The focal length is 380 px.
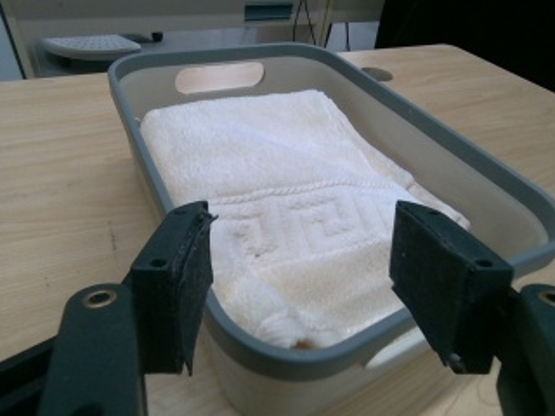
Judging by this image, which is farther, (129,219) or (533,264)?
(129,219)

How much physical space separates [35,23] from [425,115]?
4.390ft

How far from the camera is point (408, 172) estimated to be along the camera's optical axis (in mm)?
284

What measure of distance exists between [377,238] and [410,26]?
1509 mm

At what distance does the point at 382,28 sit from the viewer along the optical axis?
1561 mm

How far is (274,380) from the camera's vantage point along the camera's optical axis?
0.128 meters

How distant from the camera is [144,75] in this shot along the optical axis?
0.293m

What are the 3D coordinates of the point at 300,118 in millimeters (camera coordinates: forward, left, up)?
(294, -18, 69)

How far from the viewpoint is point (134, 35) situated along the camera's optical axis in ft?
6.566

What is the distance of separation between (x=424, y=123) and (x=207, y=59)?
0.181 metres

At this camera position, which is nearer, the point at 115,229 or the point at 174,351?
the point at 174,351

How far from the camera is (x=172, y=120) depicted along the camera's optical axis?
0.260 m

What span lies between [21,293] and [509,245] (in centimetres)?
29.1

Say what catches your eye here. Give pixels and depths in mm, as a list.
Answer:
- bin (346, 96): 329 mm

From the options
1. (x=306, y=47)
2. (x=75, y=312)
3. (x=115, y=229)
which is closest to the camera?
(x=75, y=312)

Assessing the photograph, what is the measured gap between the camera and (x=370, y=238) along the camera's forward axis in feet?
0.705

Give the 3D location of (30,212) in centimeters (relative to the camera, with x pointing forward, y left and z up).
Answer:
(27.0, 18.3, -0.3)

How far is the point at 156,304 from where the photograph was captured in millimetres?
70
